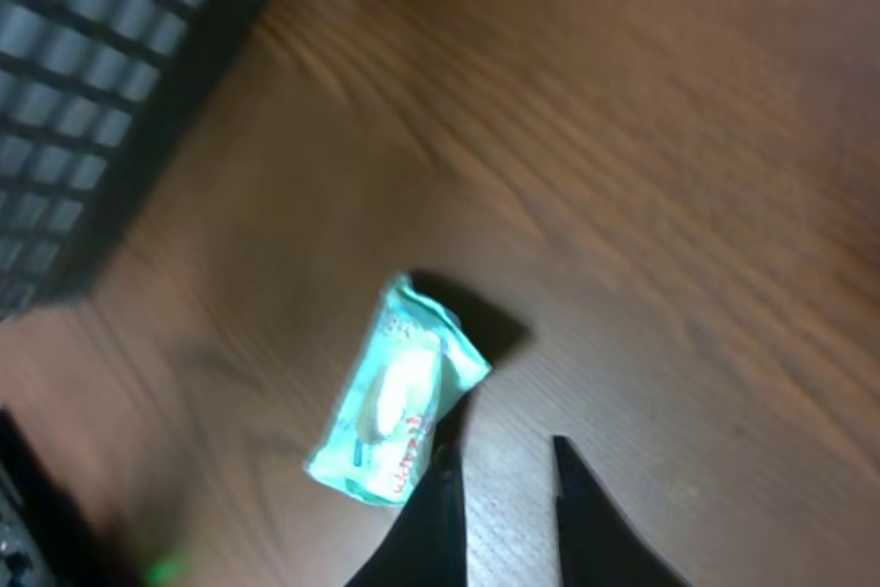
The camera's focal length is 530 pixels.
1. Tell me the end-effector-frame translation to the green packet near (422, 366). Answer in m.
Left 0.036 metres, then down 0.074 metres, then forward 0.156 metres.
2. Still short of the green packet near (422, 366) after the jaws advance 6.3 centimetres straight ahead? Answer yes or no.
Yes.
